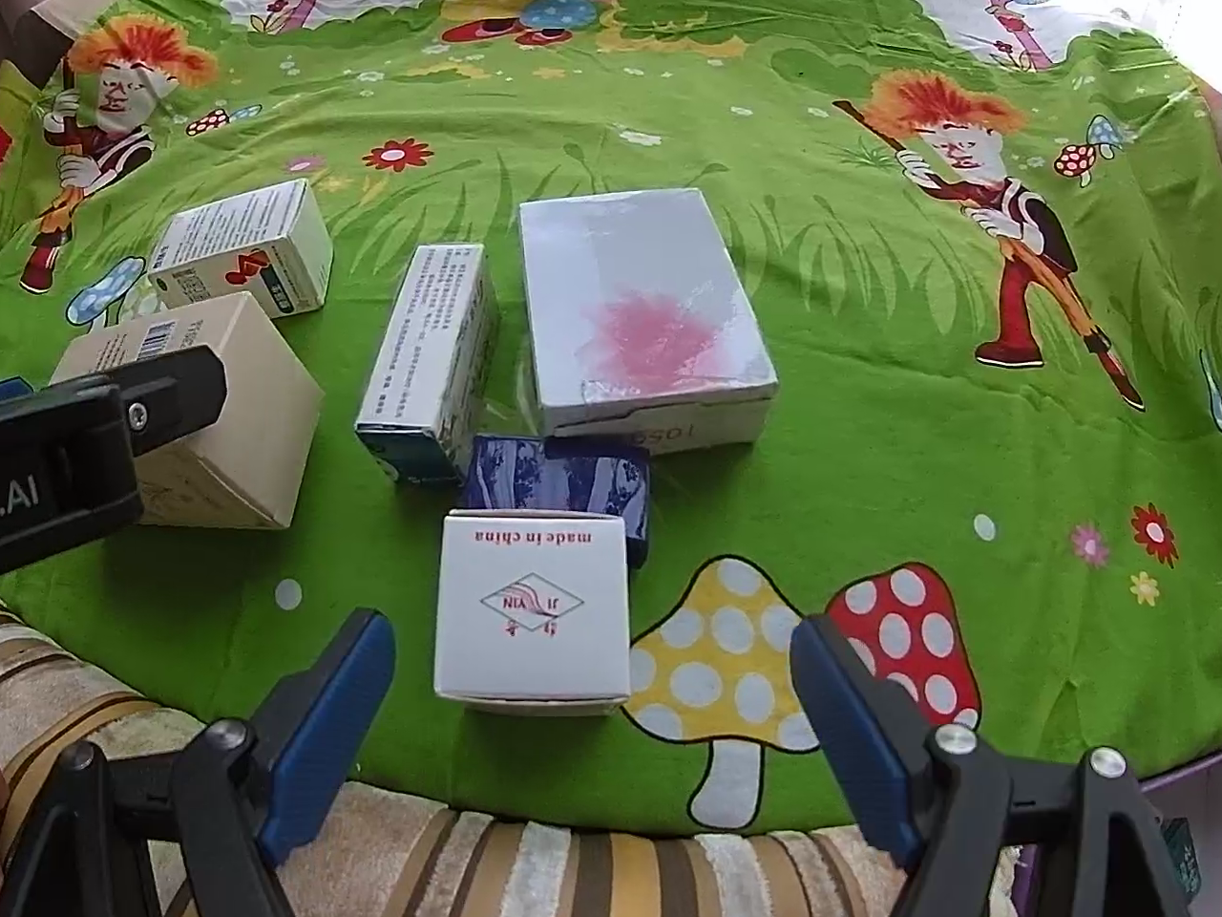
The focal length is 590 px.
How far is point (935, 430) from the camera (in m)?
0.187
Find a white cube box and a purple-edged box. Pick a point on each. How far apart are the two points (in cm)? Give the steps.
White cube box: pixel (651, 353), depth ≈ 15.8 cm
Purple-edged box: pixel (514, 475), depth ≈ 15.4 cm
Gap in the image plane ≈ 4.9 cm
Depth gap = 15.8 - 15.4 = 0.4 cm
Total distance = sqrt(gap in the image plane^2 + depth gap^2) = sqrt(4.9^2 + 0.4^2) = 4.9 cm
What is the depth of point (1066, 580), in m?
0.156
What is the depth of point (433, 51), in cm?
34.0
